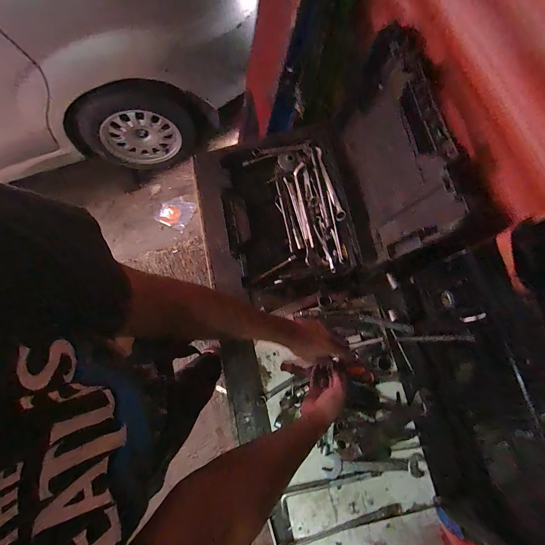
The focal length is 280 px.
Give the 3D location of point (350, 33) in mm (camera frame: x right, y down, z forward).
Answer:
(208, -633, 730)

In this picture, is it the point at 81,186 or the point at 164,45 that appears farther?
the point at 81,186

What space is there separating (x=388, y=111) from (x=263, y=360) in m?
0.724

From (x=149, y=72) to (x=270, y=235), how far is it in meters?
1.067

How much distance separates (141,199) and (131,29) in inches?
32.58

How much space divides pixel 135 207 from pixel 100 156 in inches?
12.27

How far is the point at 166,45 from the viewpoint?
1167mm

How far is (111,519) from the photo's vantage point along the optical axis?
230 millimetres

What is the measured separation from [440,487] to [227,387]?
562 mm

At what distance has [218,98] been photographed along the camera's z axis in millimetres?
1405

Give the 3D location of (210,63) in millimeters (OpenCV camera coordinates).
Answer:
(-283, -960, 1268)

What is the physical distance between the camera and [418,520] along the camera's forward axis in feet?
2.179

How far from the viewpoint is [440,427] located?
0.733 m

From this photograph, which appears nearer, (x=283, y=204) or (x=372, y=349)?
(x=372, y=349)

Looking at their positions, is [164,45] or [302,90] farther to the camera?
[164,45]

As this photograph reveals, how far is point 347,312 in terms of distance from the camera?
760mm

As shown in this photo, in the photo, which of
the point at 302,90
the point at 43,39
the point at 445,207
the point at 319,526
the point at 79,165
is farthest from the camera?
the point at 79,165

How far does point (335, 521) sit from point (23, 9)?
1880 mm

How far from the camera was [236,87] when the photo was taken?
1.378 metres

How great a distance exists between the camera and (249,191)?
0.822 meters

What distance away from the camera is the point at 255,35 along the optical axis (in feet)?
3.835

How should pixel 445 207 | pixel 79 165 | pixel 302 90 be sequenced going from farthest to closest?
pixel 79 165 > pixel 302 90 > pixel 445 207

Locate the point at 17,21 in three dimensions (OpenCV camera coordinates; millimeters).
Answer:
(-925, -912, 1002)
